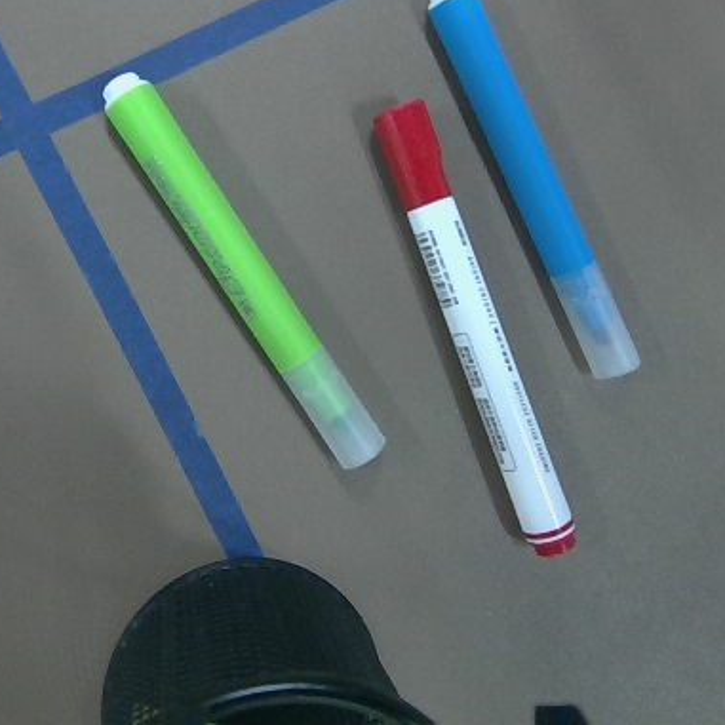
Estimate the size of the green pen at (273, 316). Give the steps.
Real size ~ 13.3 cm
Edge pixels: (116, 79), (368, 459)
Apparent size = sqrt((368 - 116)**2 + (459 - 79)**2) = 456 px
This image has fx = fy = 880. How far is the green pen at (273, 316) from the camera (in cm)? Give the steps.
Depth = focal length * real size / apparent size = 880 * 13.3 / 456 = 25.7 cm
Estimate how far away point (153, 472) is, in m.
0.261
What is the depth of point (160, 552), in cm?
26.1
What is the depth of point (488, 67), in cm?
26.9
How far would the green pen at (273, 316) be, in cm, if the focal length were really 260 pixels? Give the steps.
Depth = focal length * real size / apparent size = 260 * 13.3 / 456 = 7.6 cm
